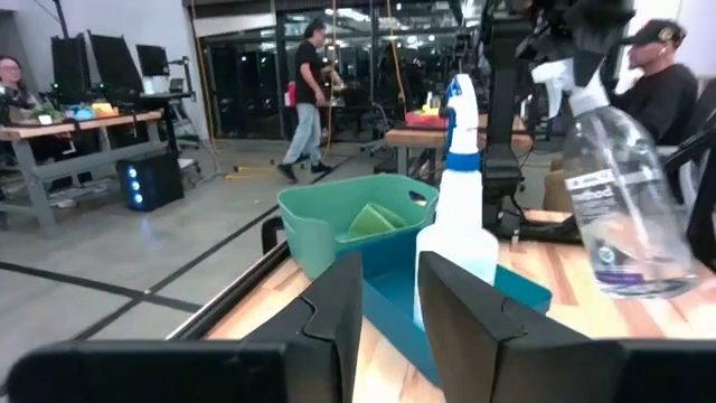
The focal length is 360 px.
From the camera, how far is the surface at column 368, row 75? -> 5.02m.
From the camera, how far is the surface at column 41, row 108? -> 2.80m.
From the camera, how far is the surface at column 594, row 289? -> 0.57m.
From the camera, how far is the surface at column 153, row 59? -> 3.97m.
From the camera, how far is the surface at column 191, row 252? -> 2.62m.
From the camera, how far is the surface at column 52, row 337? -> 1.78m.
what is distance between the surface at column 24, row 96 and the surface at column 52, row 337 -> 2.21m.
